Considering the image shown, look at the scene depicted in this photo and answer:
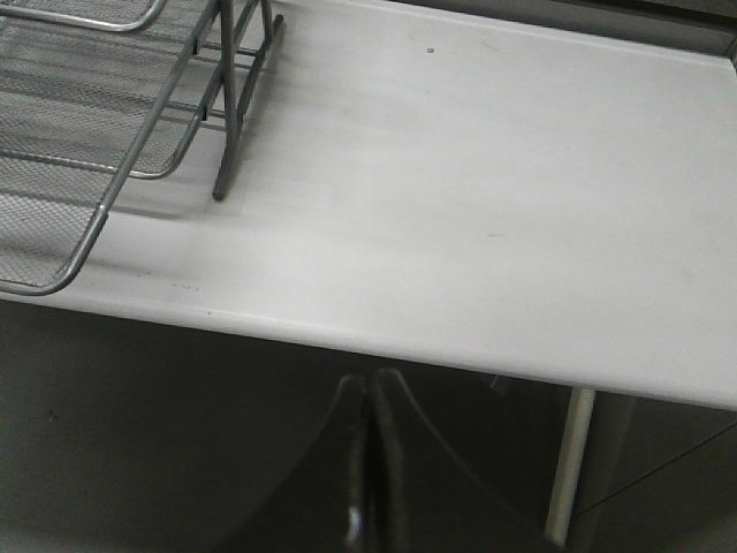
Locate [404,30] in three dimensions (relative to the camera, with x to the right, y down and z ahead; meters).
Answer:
(0.047, -0.275, 0.673)

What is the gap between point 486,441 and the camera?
1063mm

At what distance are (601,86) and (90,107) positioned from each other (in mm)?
542

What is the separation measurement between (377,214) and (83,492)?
87.0 centimetres

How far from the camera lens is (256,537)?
0.063 m

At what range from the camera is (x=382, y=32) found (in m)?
0.667

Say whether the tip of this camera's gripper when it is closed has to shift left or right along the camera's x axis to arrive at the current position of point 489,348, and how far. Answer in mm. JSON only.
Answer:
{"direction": "right", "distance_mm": 93}

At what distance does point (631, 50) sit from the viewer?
27.70 inches

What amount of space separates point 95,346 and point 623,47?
1091mm

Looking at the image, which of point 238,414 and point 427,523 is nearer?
point 427,523

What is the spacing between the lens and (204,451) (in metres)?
1.089

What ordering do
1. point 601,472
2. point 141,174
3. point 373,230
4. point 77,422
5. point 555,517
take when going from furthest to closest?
1. point 77,422
2. point 555,517
3. point 601,472
4. point 373,230
5. point 141,174

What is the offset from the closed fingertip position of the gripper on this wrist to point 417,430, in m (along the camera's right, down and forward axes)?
(0.005, -0.006, -0.029)

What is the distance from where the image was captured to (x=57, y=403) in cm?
111.8

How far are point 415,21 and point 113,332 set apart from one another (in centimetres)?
89.8

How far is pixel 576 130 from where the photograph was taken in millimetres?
603

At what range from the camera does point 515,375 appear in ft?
1.419

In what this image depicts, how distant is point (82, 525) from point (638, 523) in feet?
2.961

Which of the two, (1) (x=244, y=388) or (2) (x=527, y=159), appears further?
(1) (x=244, y=388)

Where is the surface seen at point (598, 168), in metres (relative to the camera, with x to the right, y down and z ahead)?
(0.234, -0.095, 0.573)

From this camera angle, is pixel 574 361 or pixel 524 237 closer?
pixel 574 361

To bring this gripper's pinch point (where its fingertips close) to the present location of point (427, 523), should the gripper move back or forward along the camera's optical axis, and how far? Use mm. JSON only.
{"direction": "back", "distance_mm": 52}

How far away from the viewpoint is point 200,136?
0.532m

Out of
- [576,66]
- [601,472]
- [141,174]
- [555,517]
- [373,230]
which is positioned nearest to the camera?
[141,174]

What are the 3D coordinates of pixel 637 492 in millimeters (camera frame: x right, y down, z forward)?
(377, 317, 792)

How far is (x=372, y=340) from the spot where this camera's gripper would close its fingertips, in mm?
313

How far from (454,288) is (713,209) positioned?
29.1 cm
